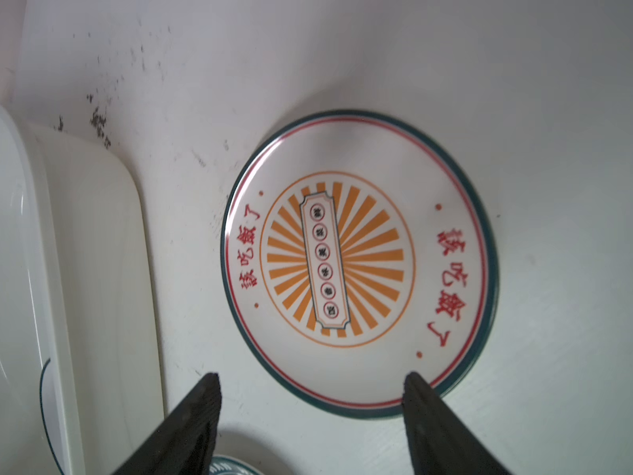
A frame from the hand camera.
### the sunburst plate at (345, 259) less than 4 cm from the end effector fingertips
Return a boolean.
false

